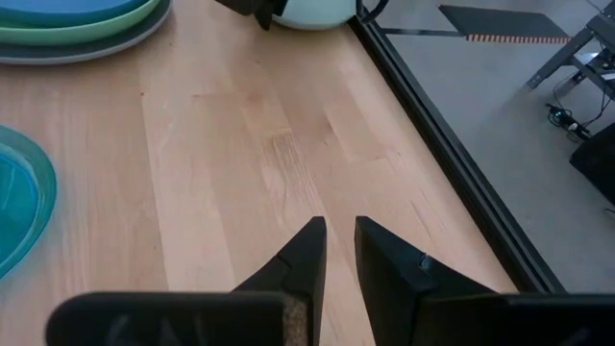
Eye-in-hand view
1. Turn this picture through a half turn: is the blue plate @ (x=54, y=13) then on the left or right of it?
right
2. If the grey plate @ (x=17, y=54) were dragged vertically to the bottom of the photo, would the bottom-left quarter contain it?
yes
